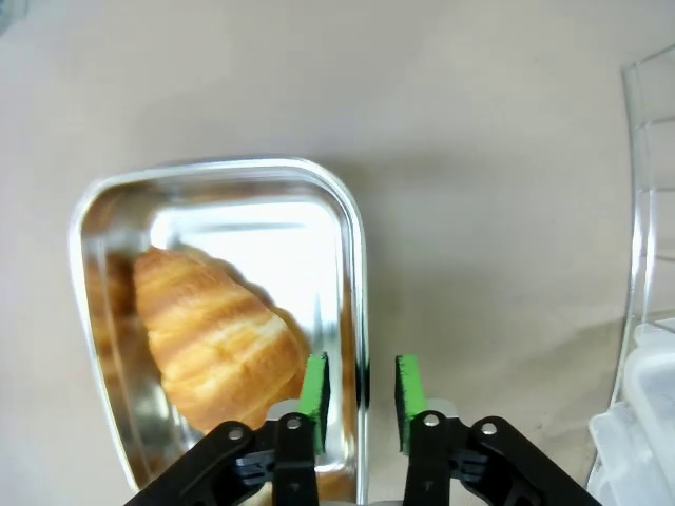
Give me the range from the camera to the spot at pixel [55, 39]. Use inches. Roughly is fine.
7
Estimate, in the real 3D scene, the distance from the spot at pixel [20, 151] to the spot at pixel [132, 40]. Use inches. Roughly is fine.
5
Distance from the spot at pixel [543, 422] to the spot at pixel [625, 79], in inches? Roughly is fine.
8
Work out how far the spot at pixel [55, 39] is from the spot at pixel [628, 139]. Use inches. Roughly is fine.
15
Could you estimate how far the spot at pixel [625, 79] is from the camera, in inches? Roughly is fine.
6
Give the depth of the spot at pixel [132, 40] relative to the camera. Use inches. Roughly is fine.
7
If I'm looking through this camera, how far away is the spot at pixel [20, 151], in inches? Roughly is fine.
8
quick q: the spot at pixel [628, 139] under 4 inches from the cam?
no
